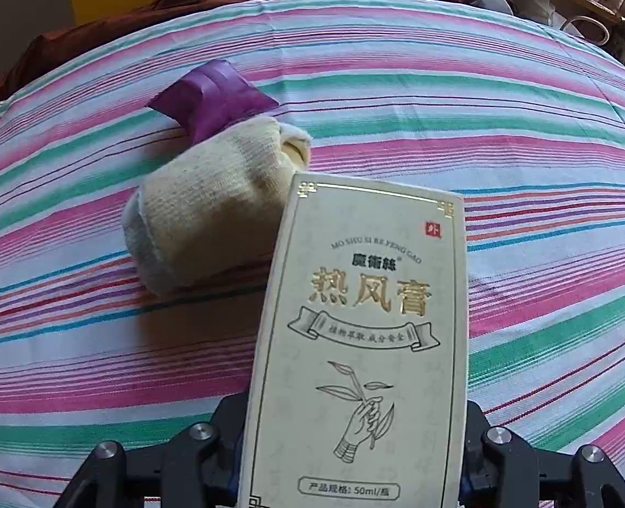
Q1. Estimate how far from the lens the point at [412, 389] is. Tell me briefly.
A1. 7.2 centimeters or so.

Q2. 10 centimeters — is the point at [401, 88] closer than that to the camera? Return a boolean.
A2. False

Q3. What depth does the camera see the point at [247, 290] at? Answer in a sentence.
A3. The camera is 13.4 centimeters from the point at [247, 290].

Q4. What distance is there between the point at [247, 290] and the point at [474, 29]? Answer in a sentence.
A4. I'd say 31.6 centimeters.

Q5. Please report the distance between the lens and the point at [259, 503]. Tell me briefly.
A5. About 6.2 centimeters.

